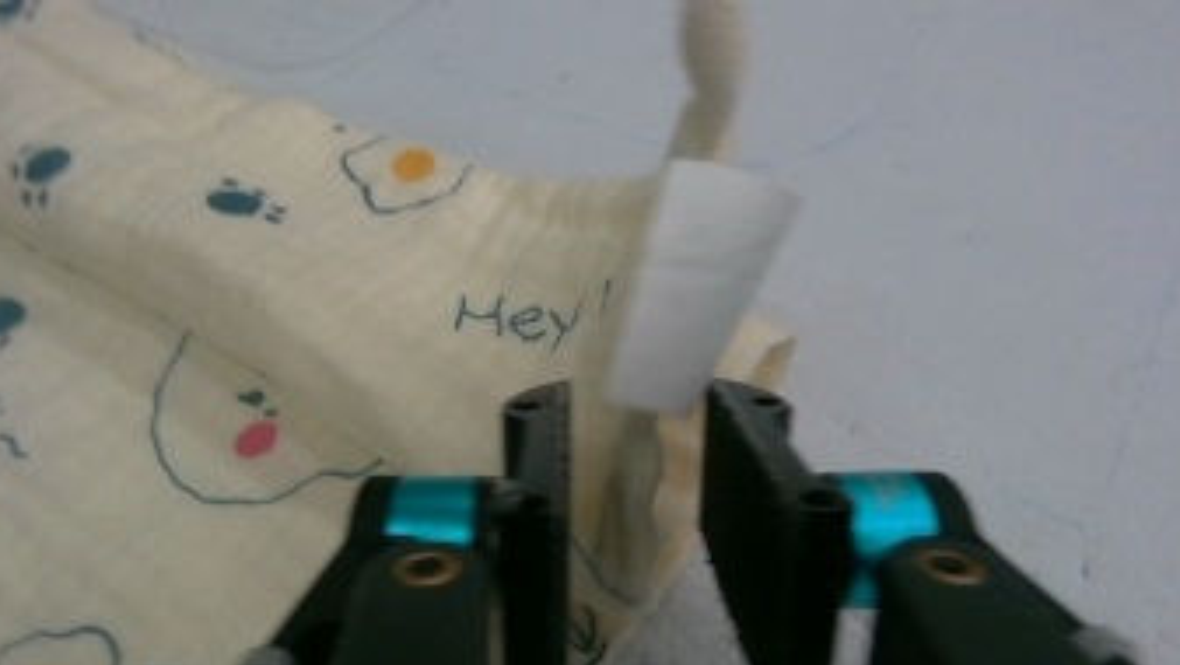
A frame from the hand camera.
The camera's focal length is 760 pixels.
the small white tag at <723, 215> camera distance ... 4.1 in
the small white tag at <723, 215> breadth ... 0.6 in
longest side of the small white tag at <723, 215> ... 1.3 in
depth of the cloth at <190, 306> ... 6.1 in
